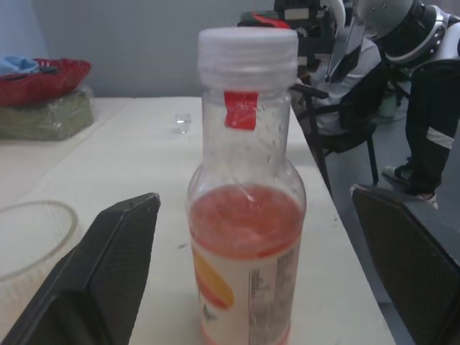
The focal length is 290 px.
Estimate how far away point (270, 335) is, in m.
0.161
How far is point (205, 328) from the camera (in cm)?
17.3
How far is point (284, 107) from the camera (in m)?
0.115
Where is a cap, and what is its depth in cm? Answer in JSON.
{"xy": [240, 59], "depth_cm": 9.5}
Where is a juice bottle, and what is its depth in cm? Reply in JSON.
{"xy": [246, 203], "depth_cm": 12.6}
